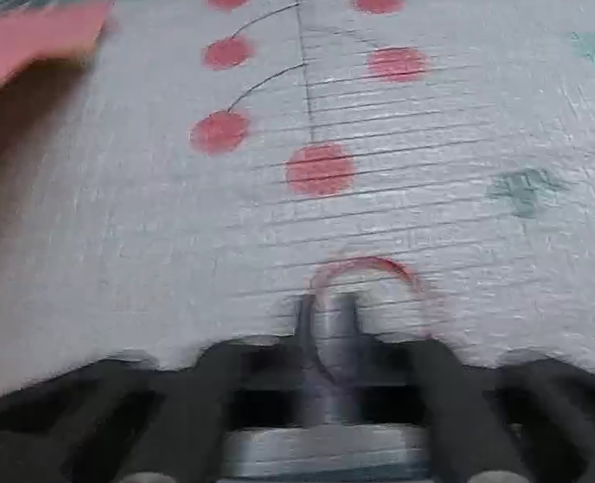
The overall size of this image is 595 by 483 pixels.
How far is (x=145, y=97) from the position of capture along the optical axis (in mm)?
199

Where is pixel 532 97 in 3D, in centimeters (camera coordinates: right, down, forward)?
(8.3, -5.0, 19.6)

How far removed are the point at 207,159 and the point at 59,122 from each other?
0.192ft

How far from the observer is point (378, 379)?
0.096 m

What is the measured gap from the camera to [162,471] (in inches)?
2.72

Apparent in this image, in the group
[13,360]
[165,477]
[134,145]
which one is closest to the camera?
[165,477]

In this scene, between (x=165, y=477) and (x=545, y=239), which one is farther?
(x=545, y=239)

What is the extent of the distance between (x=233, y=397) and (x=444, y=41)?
0.574 ft

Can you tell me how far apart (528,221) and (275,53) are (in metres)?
0.109

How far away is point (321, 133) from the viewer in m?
0.187

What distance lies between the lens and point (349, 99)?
196 mm

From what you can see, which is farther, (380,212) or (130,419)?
(380,212)

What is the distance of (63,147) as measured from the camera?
0.612ft

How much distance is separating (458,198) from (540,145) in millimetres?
39

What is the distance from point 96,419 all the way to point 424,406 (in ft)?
0.149

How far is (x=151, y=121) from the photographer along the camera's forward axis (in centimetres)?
19.1

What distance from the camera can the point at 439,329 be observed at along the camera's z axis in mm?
145

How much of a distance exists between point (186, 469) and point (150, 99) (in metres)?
0.155

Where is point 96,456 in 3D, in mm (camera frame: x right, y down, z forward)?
(-27, 29, 74)

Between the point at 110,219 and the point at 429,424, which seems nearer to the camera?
the point at 429,424

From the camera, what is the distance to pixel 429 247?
16.0 cm

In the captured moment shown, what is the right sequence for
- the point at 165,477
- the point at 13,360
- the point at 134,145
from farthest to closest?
the point at 134,145 → the point at 13,360 → the point at 165,477

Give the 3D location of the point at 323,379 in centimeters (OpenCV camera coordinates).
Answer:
(0.4, 2.3, 9.8)
